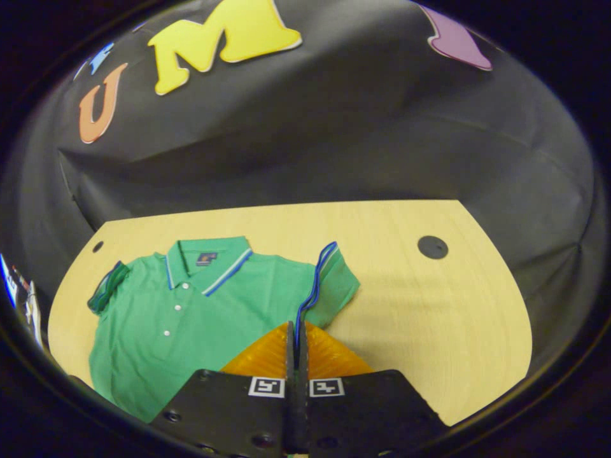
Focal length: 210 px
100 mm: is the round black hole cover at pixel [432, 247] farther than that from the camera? yes
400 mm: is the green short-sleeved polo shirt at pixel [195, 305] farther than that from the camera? no
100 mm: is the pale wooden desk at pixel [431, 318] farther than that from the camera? yes
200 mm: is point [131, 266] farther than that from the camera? yes
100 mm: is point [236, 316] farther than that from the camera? yes
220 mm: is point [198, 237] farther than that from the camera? yes
